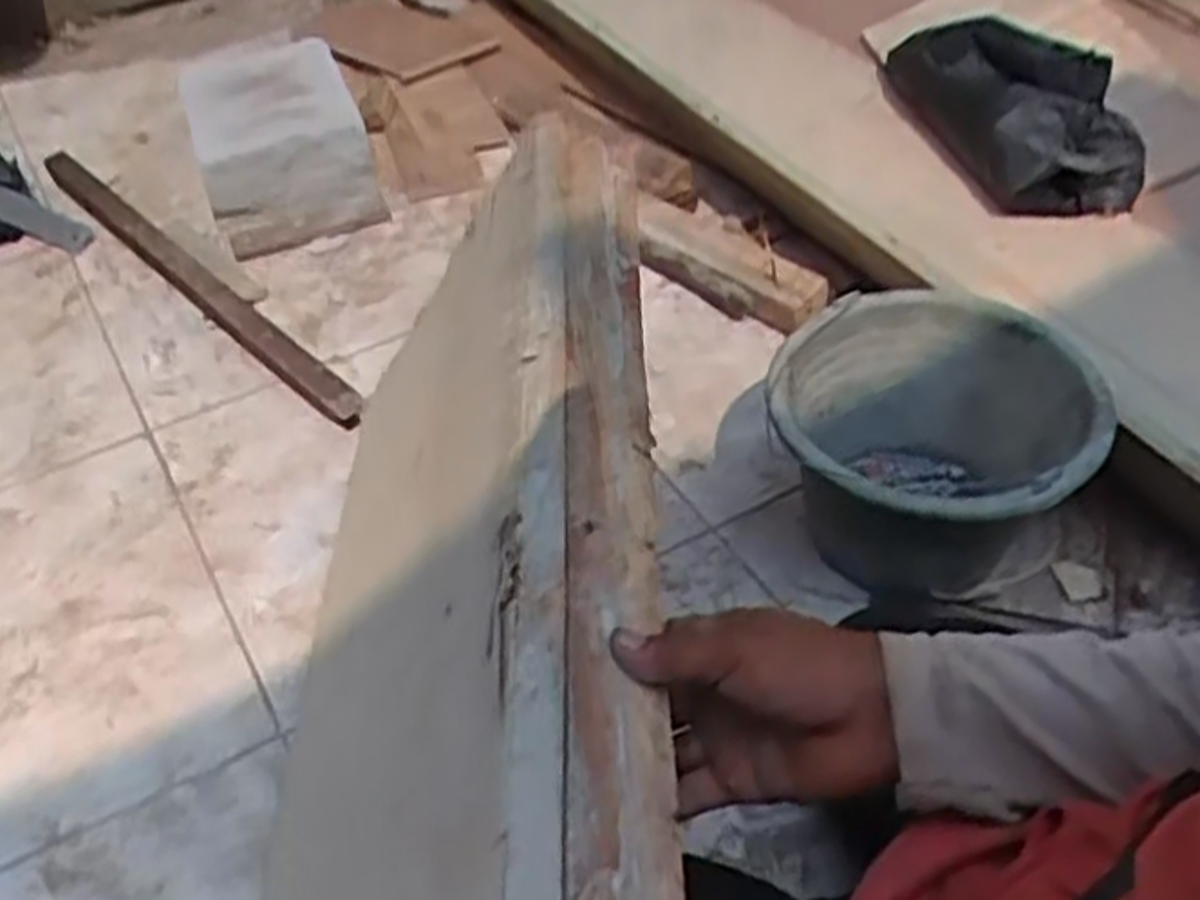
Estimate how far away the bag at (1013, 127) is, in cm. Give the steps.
Opposite edges: (881, 63), (1113, 63)
True size ~ 24.2 cm
Size in pixels = 1113 - 881 = 232 px
Focal length ~ 1160 px
Depth = focal length * true size / size in pixels = 1160 * 24.2 / 232 = 121.0 cm
